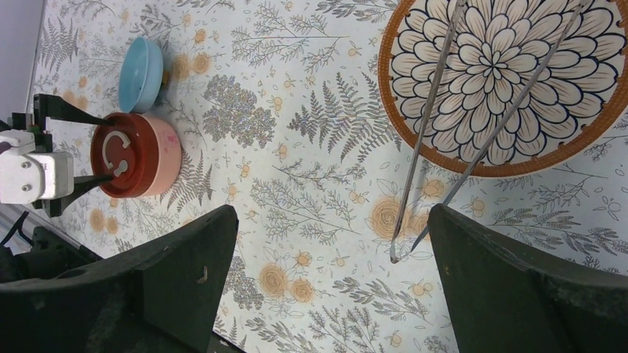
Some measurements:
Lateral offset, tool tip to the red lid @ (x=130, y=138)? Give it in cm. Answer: 26.8 centimeters left.
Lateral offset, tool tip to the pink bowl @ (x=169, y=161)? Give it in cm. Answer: 22.7 centimeters left.
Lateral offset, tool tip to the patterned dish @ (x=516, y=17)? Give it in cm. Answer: 16.5 centimeters right.
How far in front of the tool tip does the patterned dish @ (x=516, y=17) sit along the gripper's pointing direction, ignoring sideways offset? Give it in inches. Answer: 8.5 inches.
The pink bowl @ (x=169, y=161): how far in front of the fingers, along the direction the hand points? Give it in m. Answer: 0.224 meters.
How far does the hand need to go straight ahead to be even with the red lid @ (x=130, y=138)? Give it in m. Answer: 0.232 meters.
